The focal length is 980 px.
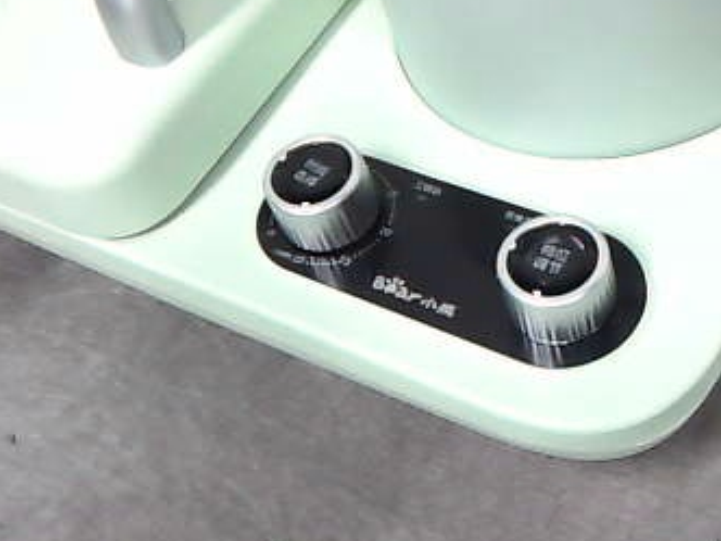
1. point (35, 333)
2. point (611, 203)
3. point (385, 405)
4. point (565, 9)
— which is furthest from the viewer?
point (35, 333)

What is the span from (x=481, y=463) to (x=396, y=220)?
0.087 metres

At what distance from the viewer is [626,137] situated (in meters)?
0.308

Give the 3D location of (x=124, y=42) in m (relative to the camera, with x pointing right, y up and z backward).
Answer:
(-0.075, 0.074, -0.341)

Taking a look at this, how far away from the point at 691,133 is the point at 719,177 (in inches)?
0.71

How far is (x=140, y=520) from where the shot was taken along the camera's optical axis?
35.1cm

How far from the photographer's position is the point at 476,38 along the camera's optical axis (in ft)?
0.970

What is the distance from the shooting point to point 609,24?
27.3 cm

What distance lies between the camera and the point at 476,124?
33.2cm

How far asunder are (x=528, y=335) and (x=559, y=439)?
0.105 ft

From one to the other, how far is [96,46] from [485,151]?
13.8 centimetres

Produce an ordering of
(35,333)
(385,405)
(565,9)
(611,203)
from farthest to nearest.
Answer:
1. (35,333)
2. (385,405)
3. (611,203)
4. (565,9)

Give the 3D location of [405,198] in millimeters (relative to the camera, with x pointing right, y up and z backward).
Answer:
(15, 24, -326)

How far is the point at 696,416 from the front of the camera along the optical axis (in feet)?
1.031

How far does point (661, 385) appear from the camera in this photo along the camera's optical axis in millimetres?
265

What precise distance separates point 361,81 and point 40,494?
0.189 meters

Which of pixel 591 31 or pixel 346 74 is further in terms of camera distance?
pixel 346 74

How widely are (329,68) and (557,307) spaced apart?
0.150 metres

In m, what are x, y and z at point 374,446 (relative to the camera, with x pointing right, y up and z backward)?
(0.005, -0.062, -0.342)

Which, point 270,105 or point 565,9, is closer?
point 565,9

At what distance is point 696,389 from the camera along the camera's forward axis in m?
0.267

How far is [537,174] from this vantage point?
321 mm

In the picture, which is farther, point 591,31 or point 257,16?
point 257,16
